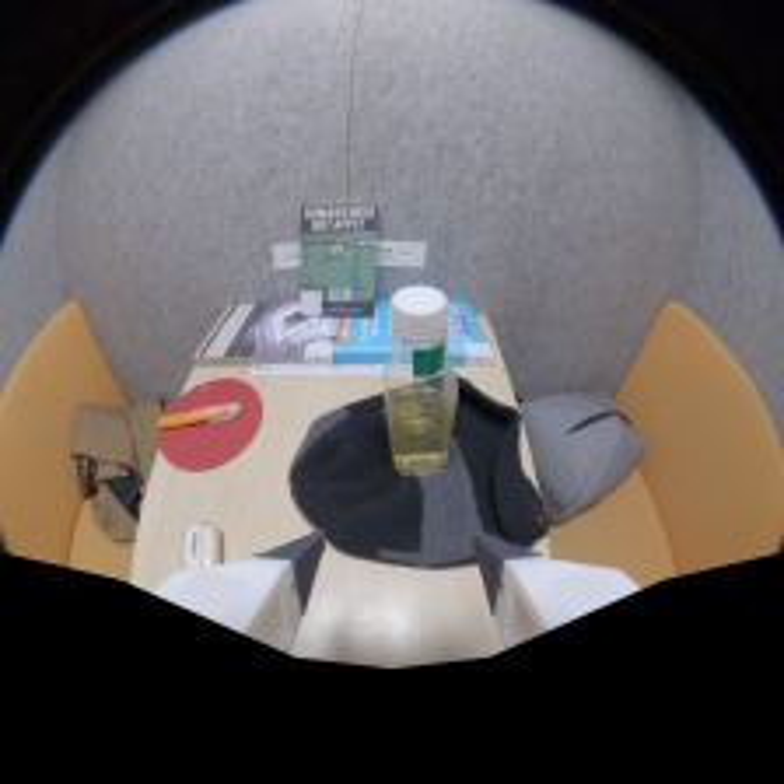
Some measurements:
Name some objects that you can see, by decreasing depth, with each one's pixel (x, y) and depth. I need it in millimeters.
- white eraser: [309, 299], 521 mm
- gray bag: [582, 446], 520 mm
- blue book: [362, 341], 487 mm
- green book: [337, 239], 474 mm
- white eraser: [316, 351], 466 mm
- orange pen: [229, 411], 377 mm
- red round coaster: [190, 446], 342 mm
- clear plastic bottle: [421, 390], 235 mm
- white eraser: [204, 547], 231 mm

